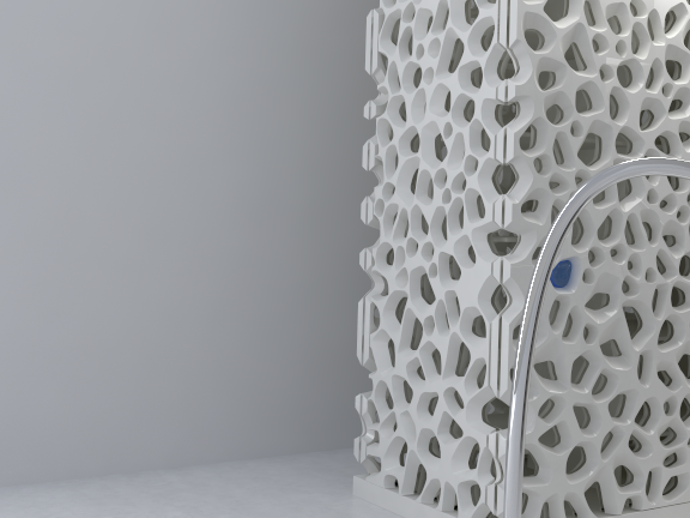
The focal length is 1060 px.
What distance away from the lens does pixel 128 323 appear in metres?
6.03

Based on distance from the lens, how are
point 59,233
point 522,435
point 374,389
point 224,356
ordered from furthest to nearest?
1. point 224,356
2. point 59,233
3. point 374,389
4. point 522,435

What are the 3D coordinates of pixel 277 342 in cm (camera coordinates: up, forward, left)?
(-50, 649, 40)

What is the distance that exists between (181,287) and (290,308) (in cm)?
71

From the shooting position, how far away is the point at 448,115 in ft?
16.0

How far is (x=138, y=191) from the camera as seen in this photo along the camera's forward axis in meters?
6.03

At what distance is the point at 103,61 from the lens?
19.3 ft

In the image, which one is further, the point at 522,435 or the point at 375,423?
the point at 375,423

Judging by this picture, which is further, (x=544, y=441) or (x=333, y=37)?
(x=333, y=37)

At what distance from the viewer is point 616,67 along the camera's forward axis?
475 cm

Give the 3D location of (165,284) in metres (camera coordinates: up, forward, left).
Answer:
(-0.14, 6.13, 1.00)

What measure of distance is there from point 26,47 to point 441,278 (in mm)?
2541

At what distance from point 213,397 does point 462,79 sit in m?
2.55

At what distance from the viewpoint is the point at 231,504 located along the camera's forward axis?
17.8 ft

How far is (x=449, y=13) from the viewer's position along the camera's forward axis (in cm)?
488

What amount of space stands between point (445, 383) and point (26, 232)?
7.83 ft

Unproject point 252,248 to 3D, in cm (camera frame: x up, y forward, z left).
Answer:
(6, 638, 54)

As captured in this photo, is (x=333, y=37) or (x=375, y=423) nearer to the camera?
(x=375, y=423)

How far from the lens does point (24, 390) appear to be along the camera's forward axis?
578cm

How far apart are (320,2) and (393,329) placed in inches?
91.2

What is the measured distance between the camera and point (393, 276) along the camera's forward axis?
529cm

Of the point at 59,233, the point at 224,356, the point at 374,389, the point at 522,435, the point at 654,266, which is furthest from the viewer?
the point at 224,356

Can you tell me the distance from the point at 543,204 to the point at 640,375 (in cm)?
108
